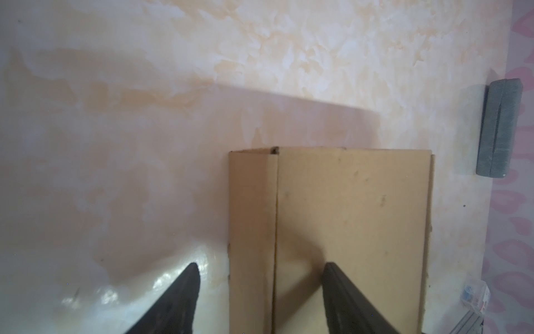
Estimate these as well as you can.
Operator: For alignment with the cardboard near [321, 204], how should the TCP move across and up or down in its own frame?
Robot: 3.1 cm to the right; 3.1 cm up
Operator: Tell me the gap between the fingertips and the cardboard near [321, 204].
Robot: 4.6 cm
